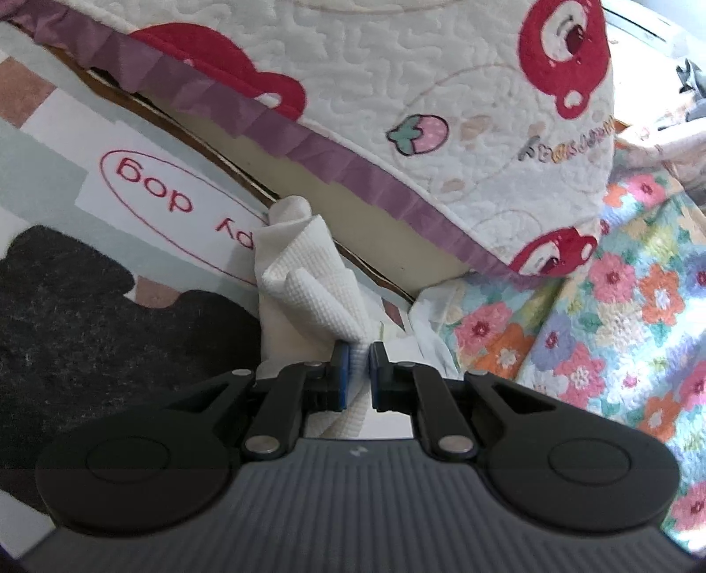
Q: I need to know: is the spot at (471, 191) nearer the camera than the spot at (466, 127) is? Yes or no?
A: No
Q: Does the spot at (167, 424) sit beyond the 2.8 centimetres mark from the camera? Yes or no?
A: Yes
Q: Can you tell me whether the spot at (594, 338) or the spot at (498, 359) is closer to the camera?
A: The spot at (594, 338)
